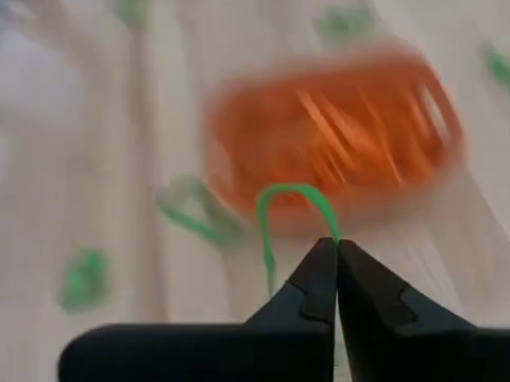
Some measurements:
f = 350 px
How long is the orange basket located at [337, 127], measured along its longest visible side?
Options: 42 centimetres | 26 centimetres | 16 centimetres | 70 centimetres
Answer: 16 centimetres
What's the distance from my viewpoint to the orange basket located at [337, 127]?
Options: 16 centimetres | 24 centimetres | 10 centimetres
Answer: 24 centimetres
To grasp the orange basket located at [337, 127], what opening width is needed?
Options: 23 centimetres | 48 centimetres | 5 centimetres | 11 centimetres
Answer: 11 centimetres
